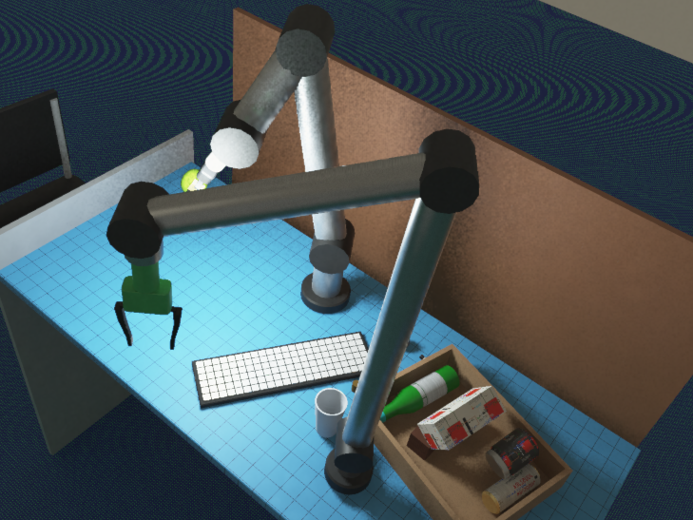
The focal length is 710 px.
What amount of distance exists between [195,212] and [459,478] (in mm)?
920

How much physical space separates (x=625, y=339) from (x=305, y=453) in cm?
86.4

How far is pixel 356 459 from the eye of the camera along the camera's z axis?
1.45 meters

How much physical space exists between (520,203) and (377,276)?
25.04 inches

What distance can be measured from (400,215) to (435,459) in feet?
2.48

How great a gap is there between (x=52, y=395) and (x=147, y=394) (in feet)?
2.76

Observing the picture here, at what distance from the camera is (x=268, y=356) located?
1.75 m

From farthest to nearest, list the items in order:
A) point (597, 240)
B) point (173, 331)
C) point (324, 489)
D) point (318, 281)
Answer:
point (318, 281) → point (597, 240) → point (324, 489) → point (173, 331)

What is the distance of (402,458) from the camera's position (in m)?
1.54

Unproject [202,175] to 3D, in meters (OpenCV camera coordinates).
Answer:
(-0.325, -0.191, 1.612)

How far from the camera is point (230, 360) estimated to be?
1.73m

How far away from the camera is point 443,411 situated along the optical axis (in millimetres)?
1573

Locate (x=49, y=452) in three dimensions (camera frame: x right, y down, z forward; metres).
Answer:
(-1.038, 0.675, 2.499)

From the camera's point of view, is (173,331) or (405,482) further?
(405,482)

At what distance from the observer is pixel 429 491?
1490mm

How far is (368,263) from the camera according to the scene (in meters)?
2.31

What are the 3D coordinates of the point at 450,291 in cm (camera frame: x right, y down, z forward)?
(30.9, 9.4, 213.7)

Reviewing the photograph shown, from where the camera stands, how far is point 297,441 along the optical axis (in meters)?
1.61

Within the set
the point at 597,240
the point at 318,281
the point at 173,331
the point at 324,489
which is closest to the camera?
the point at 173,331

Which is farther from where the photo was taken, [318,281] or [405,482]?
[318,281]

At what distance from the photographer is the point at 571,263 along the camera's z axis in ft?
5.93

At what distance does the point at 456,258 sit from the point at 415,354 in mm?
357
